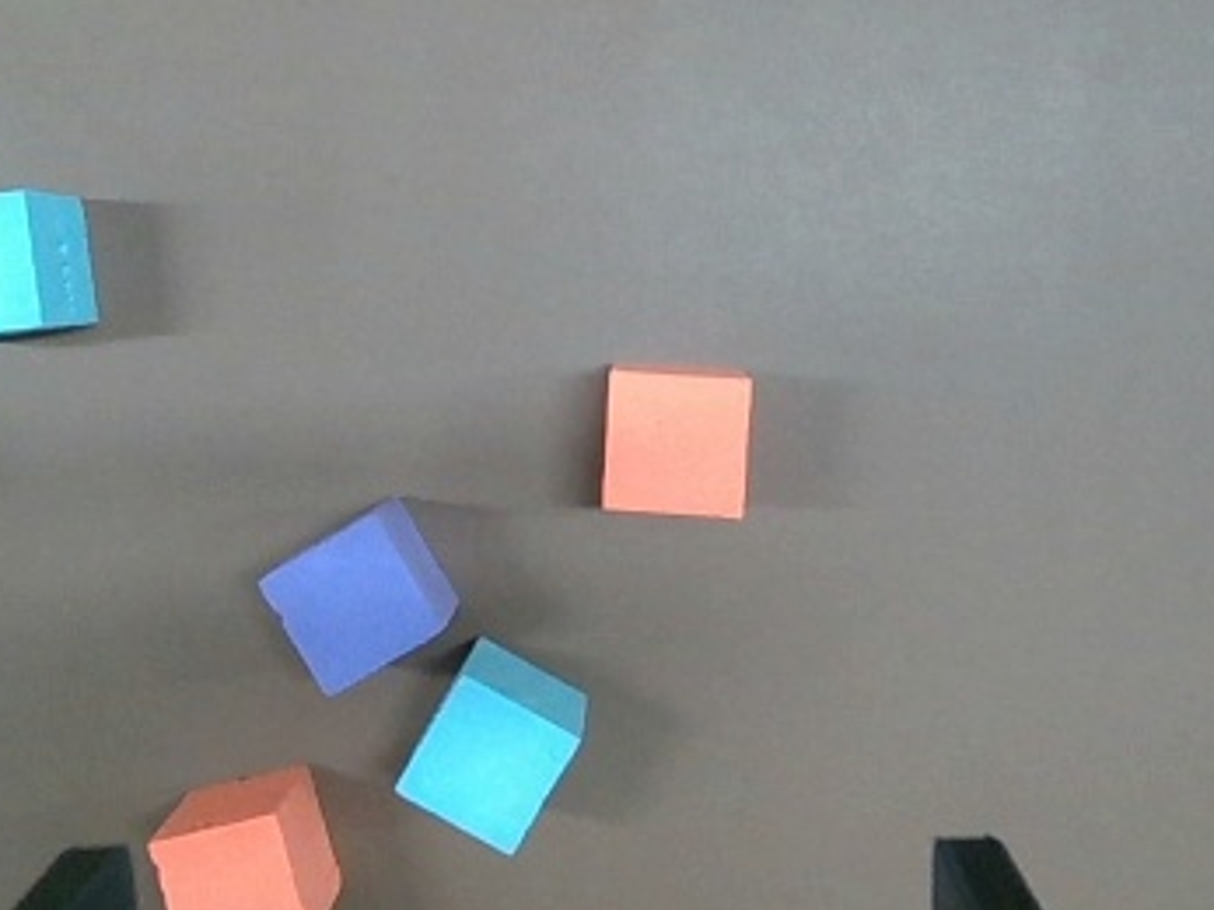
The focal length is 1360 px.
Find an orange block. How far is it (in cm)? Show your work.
Position in the image: (243, 852)
Endpoints: (164, 892), (330, 847)
Span in the image = √((330 − 164)² + (892 − 847)²) = 172 px
Physical span ≈ 7.3 cm
Depth = focal length × physical span / span in the image = 1360 × 7.3 / 172 = 57.7 cm
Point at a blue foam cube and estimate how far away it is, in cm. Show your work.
Position in the image: (498, 747)
Endpoints: (439, 714), (558, 781)
Span in the image = √((558 − 439)² + (781 − 714)²) = 137 px
Physical span ≈ 5.9 cm
Depth = focal length × physical span / span in the image = 1360 × 5.9 / 137 = 58.6 cm
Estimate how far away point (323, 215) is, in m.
0.624
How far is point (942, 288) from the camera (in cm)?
61.8
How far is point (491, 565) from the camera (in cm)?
63.4
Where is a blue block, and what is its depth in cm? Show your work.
Position in the image: (365, 593)
Endpoints: (328, 540), (398, 657)
Span in the image = √((398 − 328)² + (657 − 540)²) = 136 px
Physical span ≈ 5.8 cm
Depth = focal length × physical span / span in the image = 1360 × 5.8 / 136 = 58.0 cm
